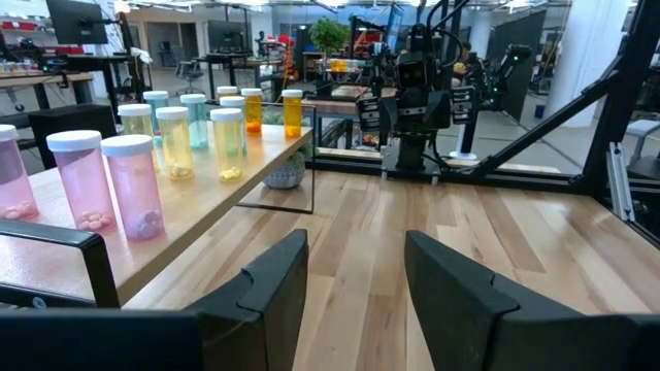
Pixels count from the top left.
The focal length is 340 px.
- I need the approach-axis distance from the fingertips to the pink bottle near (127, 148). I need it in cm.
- 8.5 cm
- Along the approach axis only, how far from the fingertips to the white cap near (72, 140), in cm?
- 8.9 cm
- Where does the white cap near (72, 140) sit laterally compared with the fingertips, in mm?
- left 158 mm
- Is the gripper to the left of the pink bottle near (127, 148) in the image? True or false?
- false
